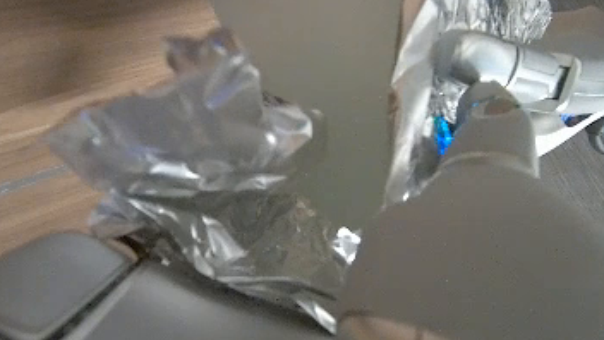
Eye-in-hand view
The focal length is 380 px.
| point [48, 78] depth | 23.5 cm |
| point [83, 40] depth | 22.6 cm |
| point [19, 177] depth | 30.9 cm |
